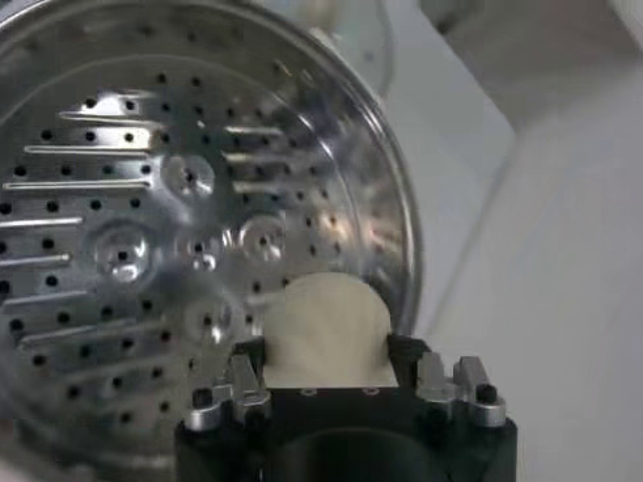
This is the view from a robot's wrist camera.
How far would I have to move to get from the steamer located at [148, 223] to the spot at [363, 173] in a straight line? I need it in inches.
About 6.6 in, straight-line.

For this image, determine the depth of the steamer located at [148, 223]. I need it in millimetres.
It's roughly 291 mm from the lens.

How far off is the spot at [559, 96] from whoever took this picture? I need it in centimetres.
Close to 76.8 cm.

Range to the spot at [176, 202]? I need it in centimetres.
That's 30.3 cm.

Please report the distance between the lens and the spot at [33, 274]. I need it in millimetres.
About 252 mm from the camera.

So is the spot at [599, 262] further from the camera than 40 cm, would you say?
yes

